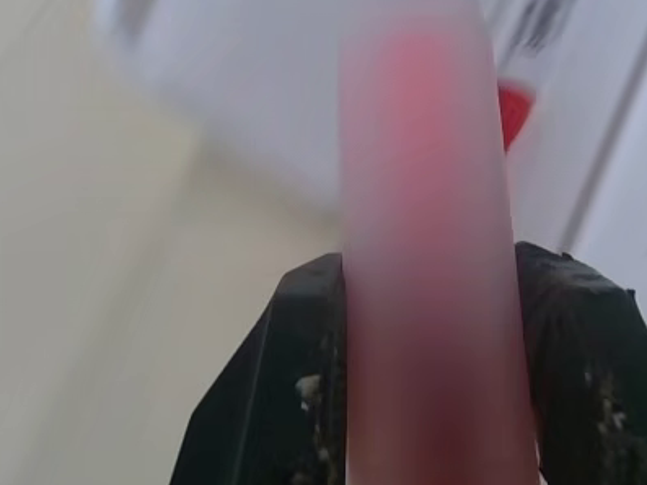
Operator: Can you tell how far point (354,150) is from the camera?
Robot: 3.8 in
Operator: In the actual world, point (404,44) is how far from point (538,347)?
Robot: 1.9 in
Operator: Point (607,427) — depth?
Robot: 2.4 in
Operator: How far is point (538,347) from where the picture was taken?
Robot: 3.1 in
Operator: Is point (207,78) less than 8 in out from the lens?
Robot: yes
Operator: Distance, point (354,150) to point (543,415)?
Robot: 1.8 in
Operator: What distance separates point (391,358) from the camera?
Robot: 3.3 in
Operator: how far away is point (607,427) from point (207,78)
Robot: 4.2 in
